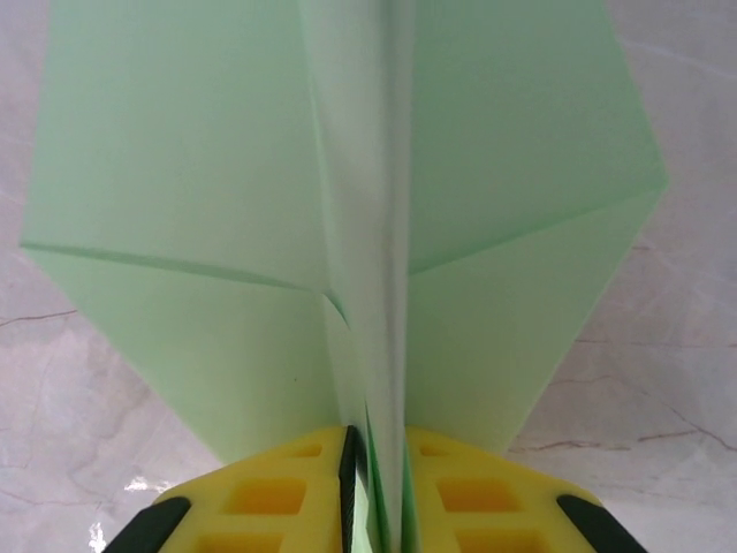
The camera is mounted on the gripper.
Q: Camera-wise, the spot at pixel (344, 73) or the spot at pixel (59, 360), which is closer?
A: the spot at pixel (344, 73)
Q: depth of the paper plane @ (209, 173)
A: around 8.2 centimetres
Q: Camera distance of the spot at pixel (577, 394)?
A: around 8.3 centimetres
